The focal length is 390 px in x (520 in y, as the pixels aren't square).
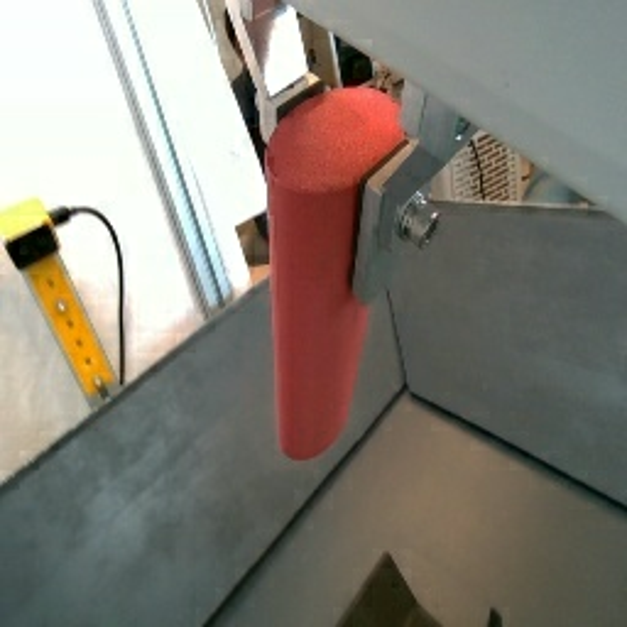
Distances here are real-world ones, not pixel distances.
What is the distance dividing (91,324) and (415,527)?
1.356ft

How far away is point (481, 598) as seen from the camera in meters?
0.33

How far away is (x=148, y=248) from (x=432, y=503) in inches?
17.09

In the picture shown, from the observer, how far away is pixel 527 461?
403mm

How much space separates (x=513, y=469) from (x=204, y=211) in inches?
17.98

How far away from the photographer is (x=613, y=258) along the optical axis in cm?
38.0

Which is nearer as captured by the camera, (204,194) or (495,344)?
(495,344)

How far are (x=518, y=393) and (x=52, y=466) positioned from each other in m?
0.50

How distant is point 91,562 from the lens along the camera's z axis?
0.37 m

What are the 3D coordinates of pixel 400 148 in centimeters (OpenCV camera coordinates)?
(3.0, -4.1, 12.3)

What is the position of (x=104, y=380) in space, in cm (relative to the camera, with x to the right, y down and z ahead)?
(-25.1, 6.0, 47.3)

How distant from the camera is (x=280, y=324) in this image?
15.7cm

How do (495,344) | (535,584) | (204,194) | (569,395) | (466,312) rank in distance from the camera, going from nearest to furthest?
(535,584)
(569,395)
(495,344)
(466,312)
(204,194)

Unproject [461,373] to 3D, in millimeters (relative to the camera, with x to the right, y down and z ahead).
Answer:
(192, 53, 473)

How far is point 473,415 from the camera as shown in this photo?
45.1 cm

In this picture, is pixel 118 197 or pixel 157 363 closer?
pixel 157 363

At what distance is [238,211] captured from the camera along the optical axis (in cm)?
57.3

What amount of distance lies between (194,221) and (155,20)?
200mm

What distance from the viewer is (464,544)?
36.4 cm

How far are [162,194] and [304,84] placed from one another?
454 mm

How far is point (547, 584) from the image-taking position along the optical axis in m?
0.32

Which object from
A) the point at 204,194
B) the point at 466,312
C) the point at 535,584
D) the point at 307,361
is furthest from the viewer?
the point at 204,194
